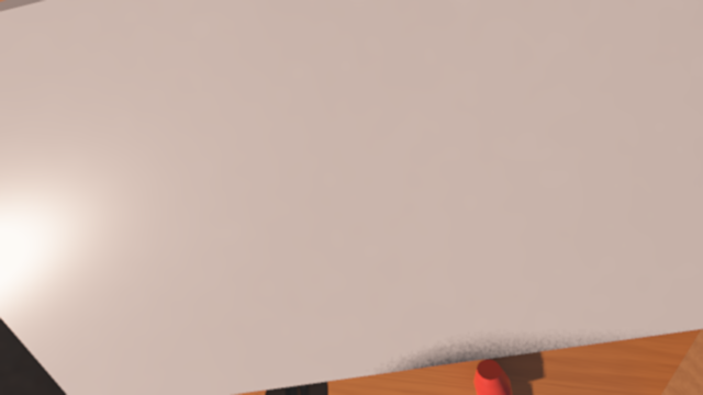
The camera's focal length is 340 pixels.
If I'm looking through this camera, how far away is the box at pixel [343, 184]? I'd say 0.032 m.
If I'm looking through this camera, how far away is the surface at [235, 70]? I'd say 0.027 m.
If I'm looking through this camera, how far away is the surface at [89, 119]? I'd say 0.029 m.
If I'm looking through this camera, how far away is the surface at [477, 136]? I'd say 0.030 m.
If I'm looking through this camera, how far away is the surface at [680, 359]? I'd say 0.120 m.
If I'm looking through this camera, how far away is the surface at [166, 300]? I'd say 0.037 m.
